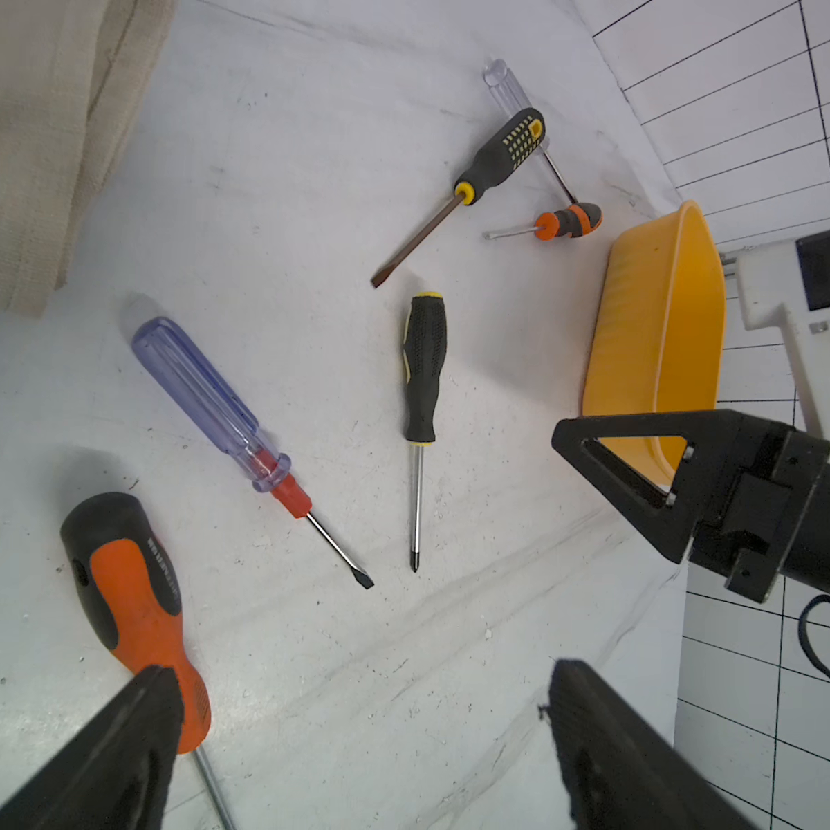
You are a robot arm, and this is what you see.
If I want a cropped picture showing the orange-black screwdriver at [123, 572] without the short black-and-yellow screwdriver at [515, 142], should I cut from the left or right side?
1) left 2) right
2
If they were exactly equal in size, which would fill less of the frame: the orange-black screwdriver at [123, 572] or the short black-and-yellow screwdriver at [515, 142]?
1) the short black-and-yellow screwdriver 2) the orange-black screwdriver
1
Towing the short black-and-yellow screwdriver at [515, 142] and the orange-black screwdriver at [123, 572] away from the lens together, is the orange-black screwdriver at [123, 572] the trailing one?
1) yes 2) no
1
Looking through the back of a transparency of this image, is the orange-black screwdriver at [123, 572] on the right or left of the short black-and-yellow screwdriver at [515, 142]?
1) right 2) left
1
